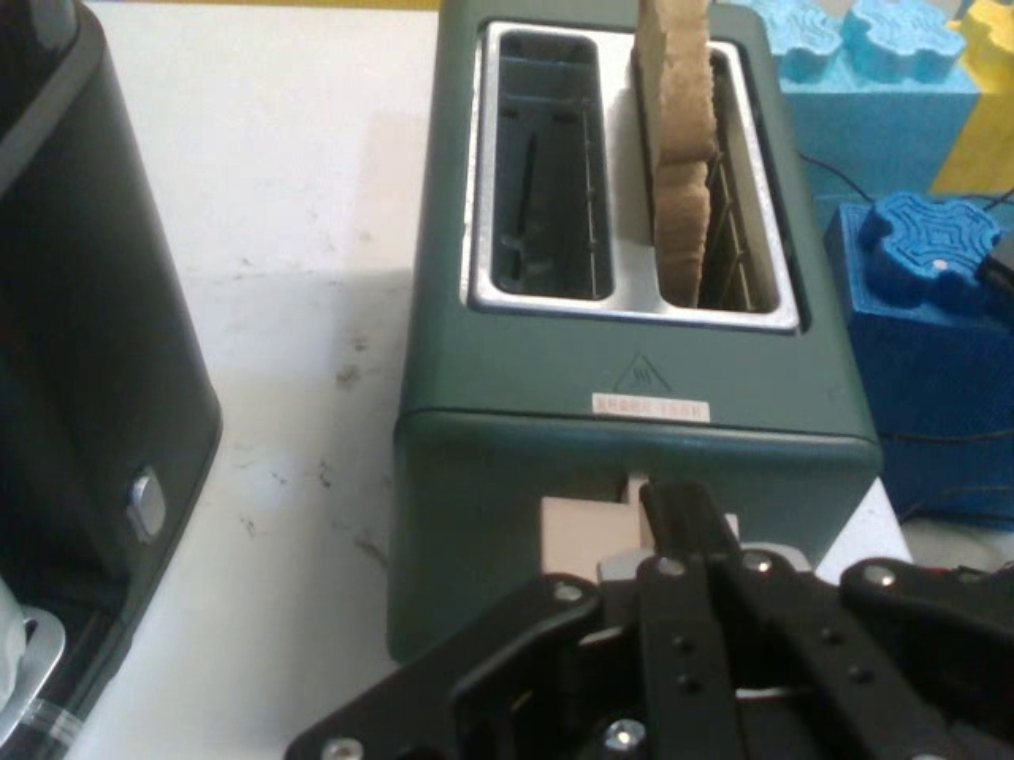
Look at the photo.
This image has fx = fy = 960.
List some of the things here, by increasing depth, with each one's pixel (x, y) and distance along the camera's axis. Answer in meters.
- green toaster: [547, 357], 0.252 m
- bread slice: [670, 53], 0.266 m
- black coffee machine: [110, 412], 0.304 m
- blue plastic block: [933, 345], 0.860 m
- light blue plastic block: [881, 94], 1.027 m

